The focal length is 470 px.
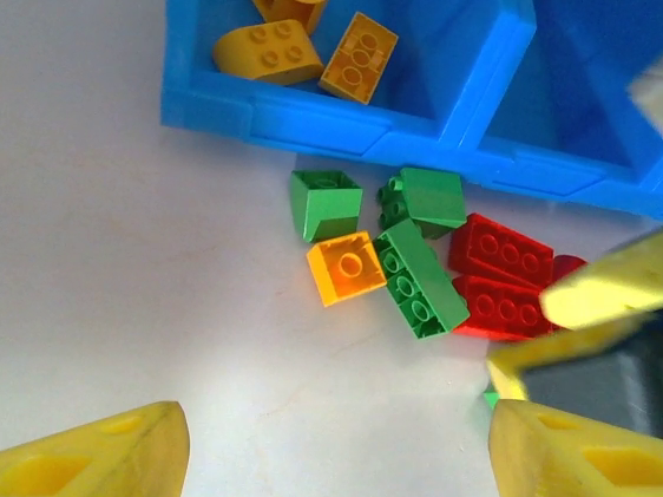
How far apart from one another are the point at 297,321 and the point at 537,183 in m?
0.18

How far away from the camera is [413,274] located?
0.25 meters

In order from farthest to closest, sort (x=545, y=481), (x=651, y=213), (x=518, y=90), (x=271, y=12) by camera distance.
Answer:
(x=518, y=90)
(x=651, y=213)
(x=271, y=12)
(x=545, y=481)

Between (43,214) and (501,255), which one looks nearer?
(43,214)

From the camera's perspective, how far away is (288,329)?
0.25 m

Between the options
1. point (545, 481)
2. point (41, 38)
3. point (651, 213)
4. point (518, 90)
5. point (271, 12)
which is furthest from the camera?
point (518, 90)

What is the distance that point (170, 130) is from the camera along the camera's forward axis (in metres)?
0.26

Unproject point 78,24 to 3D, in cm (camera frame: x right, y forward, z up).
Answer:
(-14.2, 25.8, 12.6)

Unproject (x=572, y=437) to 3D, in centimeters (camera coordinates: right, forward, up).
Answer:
(3.8, 7.2, -3.0)

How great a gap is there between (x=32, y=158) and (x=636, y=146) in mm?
357

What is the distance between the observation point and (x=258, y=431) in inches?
8.89

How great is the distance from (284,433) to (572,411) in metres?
0.14

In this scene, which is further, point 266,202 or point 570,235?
point 570,235

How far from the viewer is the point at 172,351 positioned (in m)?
0.22

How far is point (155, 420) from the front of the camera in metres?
0.08

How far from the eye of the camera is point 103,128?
24.5 centimetres

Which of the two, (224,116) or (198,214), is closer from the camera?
(224,116)

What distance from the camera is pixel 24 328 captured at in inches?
8.06

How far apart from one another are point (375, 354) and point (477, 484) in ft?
0.30

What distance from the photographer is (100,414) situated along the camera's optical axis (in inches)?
8.06

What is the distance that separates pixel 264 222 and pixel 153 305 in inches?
2.91

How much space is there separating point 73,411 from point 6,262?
75 mm

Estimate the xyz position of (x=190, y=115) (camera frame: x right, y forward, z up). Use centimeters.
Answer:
(-6.8, 22.5, 6.5)
